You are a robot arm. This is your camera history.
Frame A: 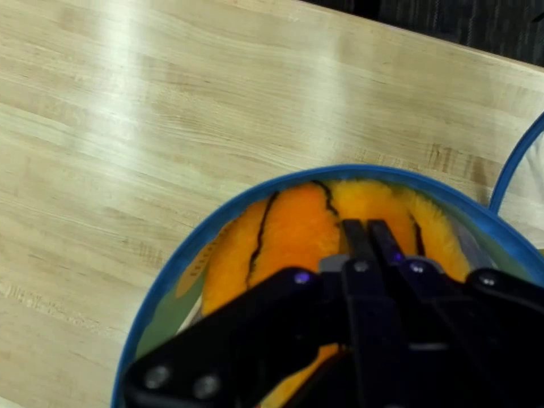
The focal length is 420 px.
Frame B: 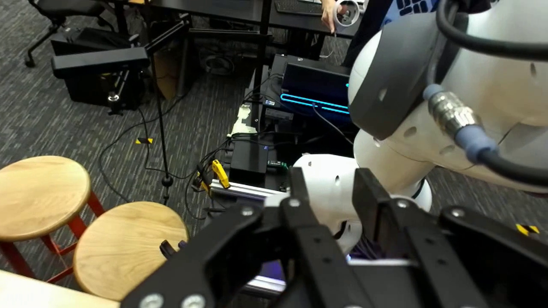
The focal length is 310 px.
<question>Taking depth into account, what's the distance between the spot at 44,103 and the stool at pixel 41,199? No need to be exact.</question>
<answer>1760 millimeters.</answer>
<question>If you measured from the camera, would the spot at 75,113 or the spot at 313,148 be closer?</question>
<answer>The spot at 313,148.</answer>
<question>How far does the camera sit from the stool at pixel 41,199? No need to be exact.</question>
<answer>1070 millimeters.</answer>
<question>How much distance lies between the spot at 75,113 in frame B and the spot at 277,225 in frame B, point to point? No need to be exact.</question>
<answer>2781 millimeters.</answer>
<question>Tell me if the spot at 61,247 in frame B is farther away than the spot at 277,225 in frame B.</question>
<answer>Yes.</answer>
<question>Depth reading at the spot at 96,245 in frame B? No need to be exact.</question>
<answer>997 millimeters.</answer>
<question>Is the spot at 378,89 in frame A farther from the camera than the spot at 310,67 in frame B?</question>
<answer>No.</answer>
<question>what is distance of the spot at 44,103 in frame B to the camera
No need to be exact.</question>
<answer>2425 millimeters.</answer>
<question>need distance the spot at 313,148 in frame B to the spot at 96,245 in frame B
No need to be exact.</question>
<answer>792 millimeters.</answer>
